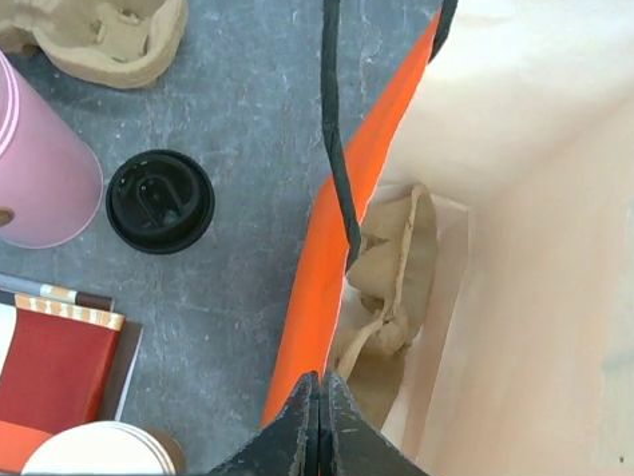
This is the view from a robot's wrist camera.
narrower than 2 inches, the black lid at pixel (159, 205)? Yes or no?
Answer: no
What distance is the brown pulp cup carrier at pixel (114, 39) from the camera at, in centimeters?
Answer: 43.8
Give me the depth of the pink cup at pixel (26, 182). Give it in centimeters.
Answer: 34.2
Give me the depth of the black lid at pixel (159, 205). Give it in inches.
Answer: 16.8
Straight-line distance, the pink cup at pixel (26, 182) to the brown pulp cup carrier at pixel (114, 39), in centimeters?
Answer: 17.5
